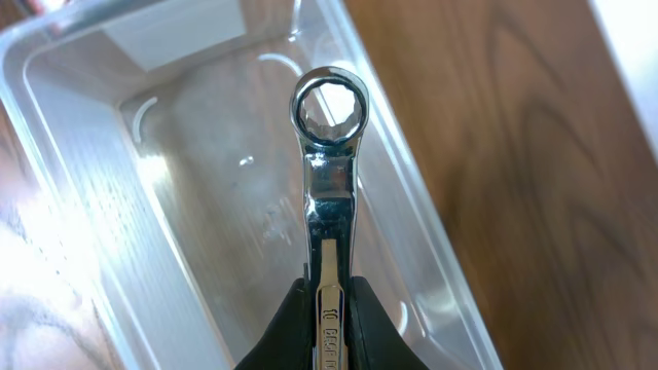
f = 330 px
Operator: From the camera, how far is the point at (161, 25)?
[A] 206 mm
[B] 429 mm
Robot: [A] 206 mm
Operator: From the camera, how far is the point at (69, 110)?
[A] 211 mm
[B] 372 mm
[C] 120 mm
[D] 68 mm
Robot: [A] 211 mm
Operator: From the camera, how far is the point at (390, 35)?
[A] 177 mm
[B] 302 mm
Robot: [B] 302 mm
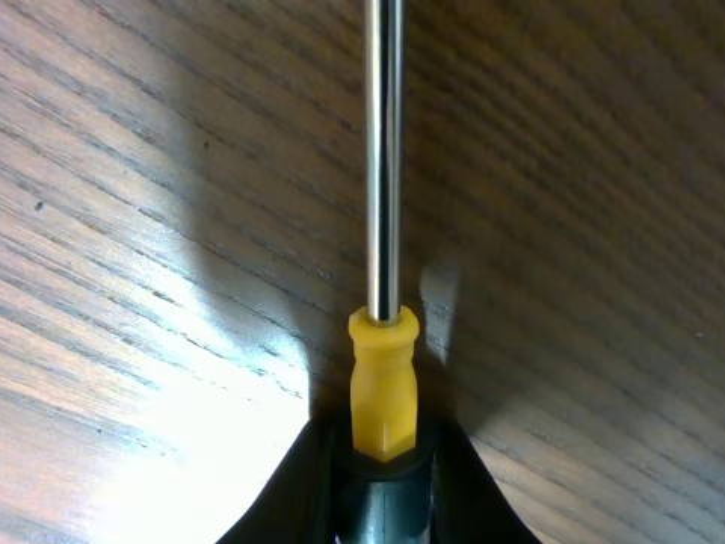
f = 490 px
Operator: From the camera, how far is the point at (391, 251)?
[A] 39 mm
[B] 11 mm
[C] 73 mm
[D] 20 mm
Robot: [C] 73 mm
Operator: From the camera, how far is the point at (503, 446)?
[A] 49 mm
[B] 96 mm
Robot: [B] 96 mm
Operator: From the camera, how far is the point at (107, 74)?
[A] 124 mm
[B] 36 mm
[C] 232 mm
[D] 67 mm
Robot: [D] 67 mm
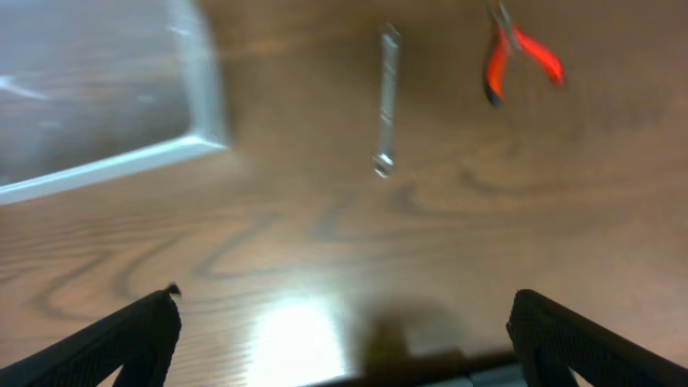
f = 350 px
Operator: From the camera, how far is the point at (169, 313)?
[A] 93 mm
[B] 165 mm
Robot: [A] 93 mm
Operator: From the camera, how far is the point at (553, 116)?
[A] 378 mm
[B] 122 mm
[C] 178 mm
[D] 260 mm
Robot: [A] 378 mm
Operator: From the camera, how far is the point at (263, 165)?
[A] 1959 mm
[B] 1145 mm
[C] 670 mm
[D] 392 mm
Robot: [D] 392 mm
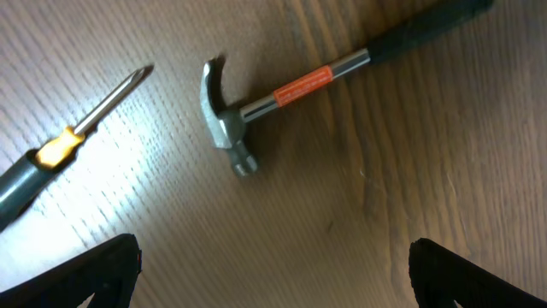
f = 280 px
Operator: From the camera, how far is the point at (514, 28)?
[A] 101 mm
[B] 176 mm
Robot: [B] 176 mm
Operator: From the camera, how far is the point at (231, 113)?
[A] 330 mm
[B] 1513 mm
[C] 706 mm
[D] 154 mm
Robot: [D] 154 mm
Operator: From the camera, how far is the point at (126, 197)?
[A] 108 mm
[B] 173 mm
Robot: [B] 173 mm
